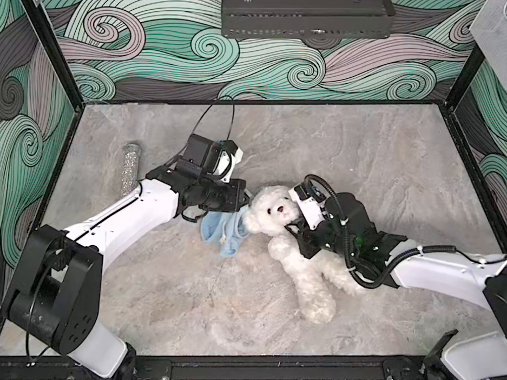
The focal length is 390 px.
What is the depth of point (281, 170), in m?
1.077
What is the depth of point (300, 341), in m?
0.800
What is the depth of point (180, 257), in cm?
91.3
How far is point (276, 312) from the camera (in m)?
0.834
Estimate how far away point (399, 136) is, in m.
1.147
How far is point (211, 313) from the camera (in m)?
0.834
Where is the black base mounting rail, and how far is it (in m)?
(399, 378), 0.745 m
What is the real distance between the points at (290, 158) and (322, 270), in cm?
35.0
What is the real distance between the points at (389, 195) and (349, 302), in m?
0.307
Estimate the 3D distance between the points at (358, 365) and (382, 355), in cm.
5.2
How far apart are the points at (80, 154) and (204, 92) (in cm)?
40.7
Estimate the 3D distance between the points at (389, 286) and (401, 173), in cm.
48.2
